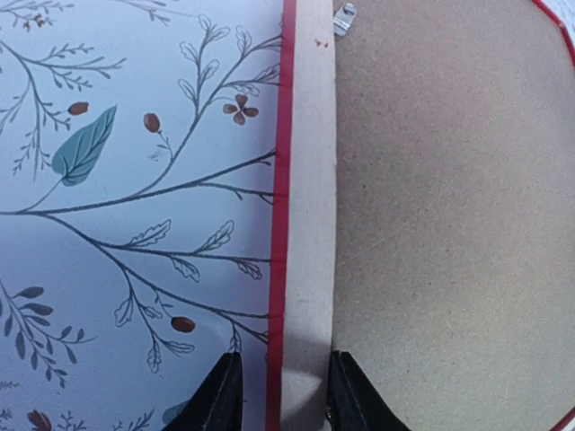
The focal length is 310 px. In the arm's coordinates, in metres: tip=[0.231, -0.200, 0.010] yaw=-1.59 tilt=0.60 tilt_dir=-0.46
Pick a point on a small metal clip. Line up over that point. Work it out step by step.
Small metal clip: pixel (344, 17)
Spot straight below the gripper: (285, 366)
Gap right in the image ≈ 0.029 m
Gap up in the image ≈ 0.142 m
Image right, in the arm's axes = (cos(yaw), sin(yaw)) = (cos(-1.59), sin(-1.59)) = (-0.019, -1.000)
Image up, in the arm's axes = (-sin(yaw), cos(yaw)) = (1.000, -0.019)
Move = gap right × image right + gap up × image up = 0.029 × (-0.019, -1.000) + 0.142 × (1.000, -0.019) = (0.141, -0.032) m
Goal = tip + move = (0.231, -0.200) + (0.141, -0.032) = (0.372, -0.232) m
Length of the move = √(0.141² + (-0.032)²) = 0.145 m
Lined up to begin with (within 0.02 m)? 0.145 ≥ 0.02, so no
